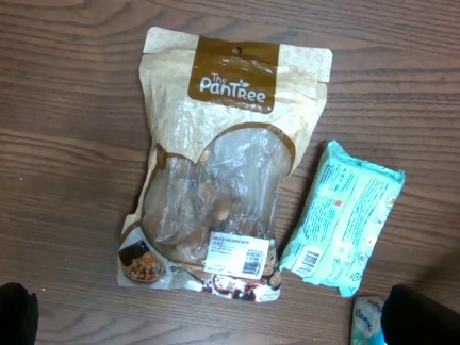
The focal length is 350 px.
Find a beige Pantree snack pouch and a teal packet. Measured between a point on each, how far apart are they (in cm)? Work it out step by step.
Beige Pantree snack pouch: pixel (235, 94), depth ≈ 28.0 cm
Teal packet: pixel (357, 186), depth ≈ 29.2 cm
Offset across the image ≈ 12.9 cm
Depth offset = 29.2 − 28.0 = 1.2 cm
Total distance = √(offset across the image² + depth offset²) = √(12.9² + 1.2²) = 13.0 cm
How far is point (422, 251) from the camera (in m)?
0.332
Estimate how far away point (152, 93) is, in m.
0.283
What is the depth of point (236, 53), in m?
0.290
